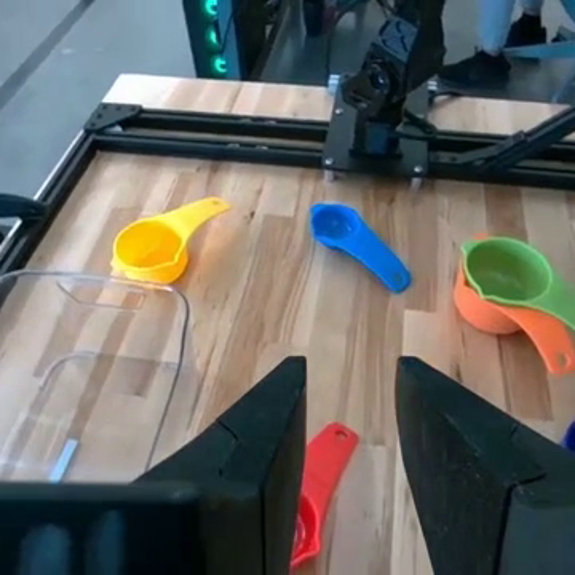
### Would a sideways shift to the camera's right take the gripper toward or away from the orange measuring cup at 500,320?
Toward.

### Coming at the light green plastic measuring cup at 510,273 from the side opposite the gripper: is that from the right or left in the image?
Right.

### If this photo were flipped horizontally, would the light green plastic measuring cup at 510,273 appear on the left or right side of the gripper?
Left.

